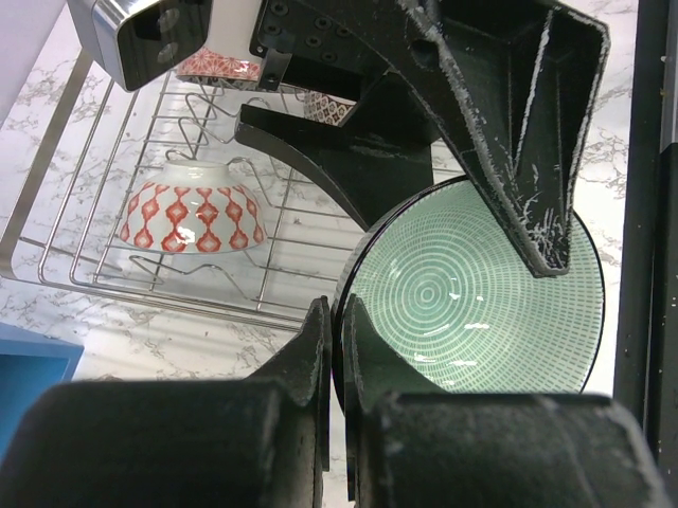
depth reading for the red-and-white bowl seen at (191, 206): 29.5 cm
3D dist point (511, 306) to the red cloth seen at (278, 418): no red cloth in this image
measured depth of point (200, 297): 40.6 cm
